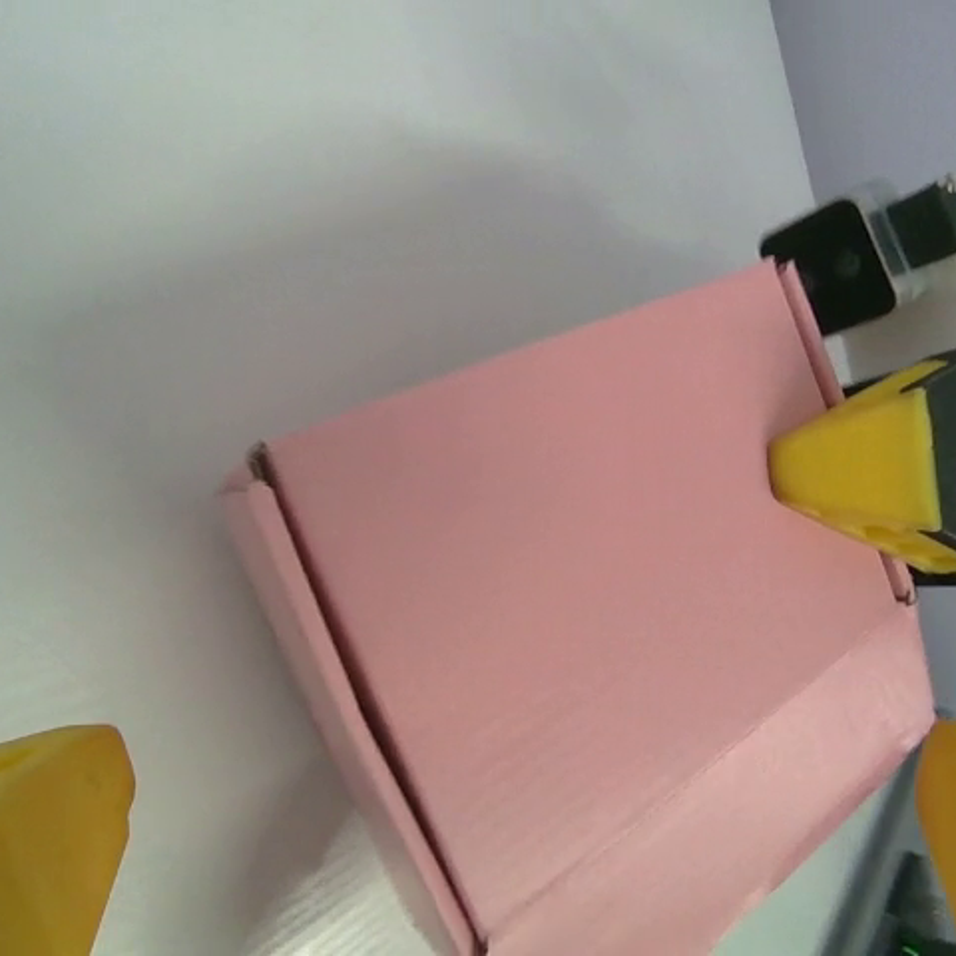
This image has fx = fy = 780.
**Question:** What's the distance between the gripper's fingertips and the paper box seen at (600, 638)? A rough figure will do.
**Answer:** It measures 7 centimeters.

